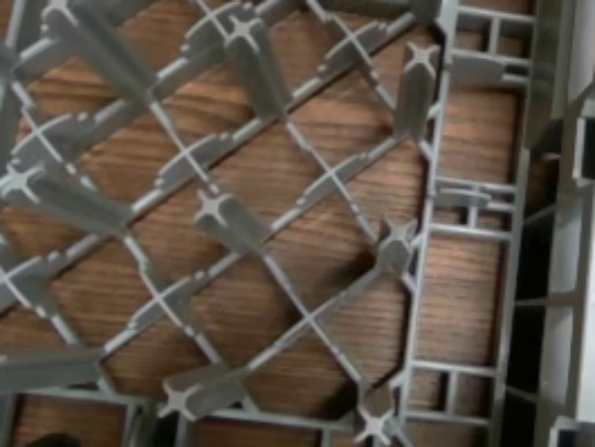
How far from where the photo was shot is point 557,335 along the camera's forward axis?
0.691 ft

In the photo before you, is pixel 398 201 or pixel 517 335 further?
pixel 398 201

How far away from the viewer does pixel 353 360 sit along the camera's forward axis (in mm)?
280

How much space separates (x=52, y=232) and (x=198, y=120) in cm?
7.0

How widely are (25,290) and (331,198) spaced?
0.373ft

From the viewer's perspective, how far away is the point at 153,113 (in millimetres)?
297

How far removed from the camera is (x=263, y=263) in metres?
0.29

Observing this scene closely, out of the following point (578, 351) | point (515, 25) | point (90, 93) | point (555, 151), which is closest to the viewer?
point (578, 351)

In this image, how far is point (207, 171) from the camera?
295mm

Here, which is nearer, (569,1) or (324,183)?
(569,1)

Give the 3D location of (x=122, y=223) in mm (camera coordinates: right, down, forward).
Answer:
(-62, 0, 284)

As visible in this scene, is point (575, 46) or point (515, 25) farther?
point (515, 25)

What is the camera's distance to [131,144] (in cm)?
30.6

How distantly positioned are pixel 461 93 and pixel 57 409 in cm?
19.8

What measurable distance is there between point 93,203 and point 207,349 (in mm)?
69

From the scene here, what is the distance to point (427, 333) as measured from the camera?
281mm

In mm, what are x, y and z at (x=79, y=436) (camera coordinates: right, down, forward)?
(-79, 79, 292)

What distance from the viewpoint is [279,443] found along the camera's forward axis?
280 millimetres

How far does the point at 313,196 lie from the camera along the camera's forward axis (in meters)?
0.28

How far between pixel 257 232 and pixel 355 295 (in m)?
0.05

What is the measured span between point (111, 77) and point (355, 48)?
0.09 metres

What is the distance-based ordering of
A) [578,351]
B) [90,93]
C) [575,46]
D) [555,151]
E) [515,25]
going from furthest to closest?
1. [90,93]
2. [515,25]
3. [555,151]
4. [575,46]
5. [578,351]

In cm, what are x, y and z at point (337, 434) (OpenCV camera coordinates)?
(1.6, 7.8, 27.4)
